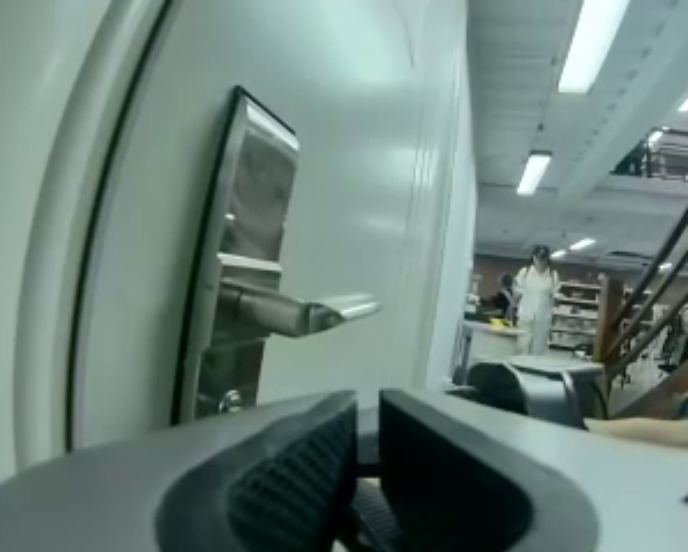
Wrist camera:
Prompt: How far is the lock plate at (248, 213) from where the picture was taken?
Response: Around 8.2 inches.

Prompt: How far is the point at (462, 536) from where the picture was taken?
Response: Around 3.0 inches.

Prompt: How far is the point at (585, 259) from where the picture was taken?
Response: Around 167.8 inches.

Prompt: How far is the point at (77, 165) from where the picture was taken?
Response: Around 4.6 inches.

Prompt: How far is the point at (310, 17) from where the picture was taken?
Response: Around 9.4 inches.

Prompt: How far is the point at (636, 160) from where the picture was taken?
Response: Around 138.2 inches.

